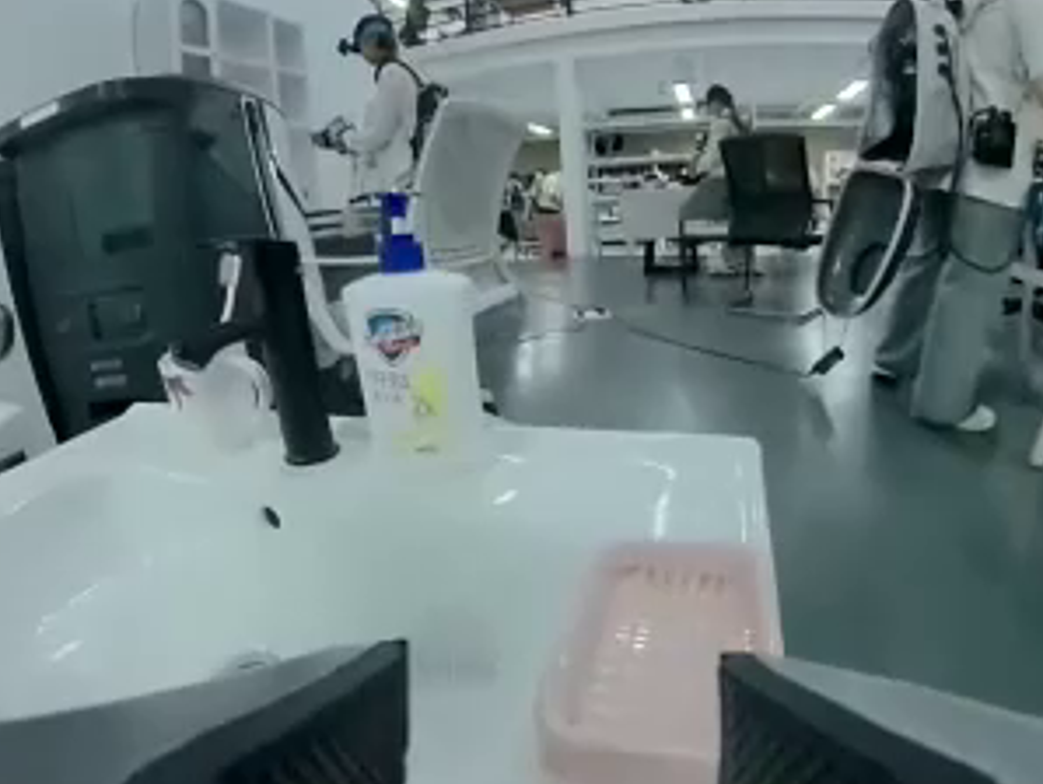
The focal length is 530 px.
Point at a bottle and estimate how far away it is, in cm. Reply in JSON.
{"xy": [407, 313], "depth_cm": 32.7}
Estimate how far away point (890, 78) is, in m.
1.112
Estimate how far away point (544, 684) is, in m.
0.193
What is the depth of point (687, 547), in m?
0.256
